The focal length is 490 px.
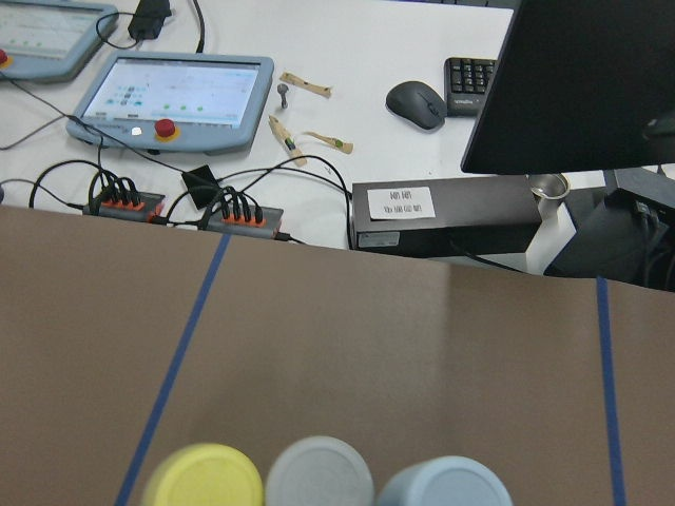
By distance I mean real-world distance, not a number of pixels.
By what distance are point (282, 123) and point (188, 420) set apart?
505mm

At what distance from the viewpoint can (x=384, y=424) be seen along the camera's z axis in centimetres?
42.7

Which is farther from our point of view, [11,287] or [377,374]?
[11,287]

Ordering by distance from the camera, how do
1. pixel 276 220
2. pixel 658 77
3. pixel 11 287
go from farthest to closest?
pixel 276 220 → pixel 11 287 → pixel 658 77

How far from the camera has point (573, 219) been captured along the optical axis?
669 millimetres

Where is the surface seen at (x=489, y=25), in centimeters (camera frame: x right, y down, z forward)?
(28.9, -43.1, 93.0)

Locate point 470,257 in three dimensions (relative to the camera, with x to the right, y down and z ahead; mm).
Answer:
(171, 8, 631)

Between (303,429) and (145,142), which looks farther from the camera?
(145,142)

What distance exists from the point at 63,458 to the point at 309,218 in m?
0.398

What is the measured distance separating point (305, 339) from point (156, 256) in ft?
0.629

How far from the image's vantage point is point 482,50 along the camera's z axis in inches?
34.96

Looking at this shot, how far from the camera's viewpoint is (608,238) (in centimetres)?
60.4

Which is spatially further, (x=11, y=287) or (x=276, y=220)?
(x=276, y=220)

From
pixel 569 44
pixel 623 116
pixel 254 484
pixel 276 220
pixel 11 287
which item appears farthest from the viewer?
pixel 276 220

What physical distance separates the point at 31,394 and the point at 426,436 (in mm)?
361

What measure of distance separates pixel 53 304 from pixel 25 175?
34.5cm

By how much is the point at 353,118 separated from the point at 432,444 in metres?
0.537

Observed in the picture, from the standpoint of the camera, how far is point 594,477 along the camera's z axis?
0.400m

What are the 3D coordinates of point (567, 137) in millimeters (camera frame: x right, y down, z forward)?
(233, -116, 495)

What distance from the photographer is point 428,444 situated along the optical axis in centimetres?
41.7

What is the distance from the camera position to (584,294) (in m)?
0.491

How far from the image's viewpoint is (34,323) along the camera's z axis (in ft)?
1.597

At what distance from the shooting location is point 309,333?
1.559 feet
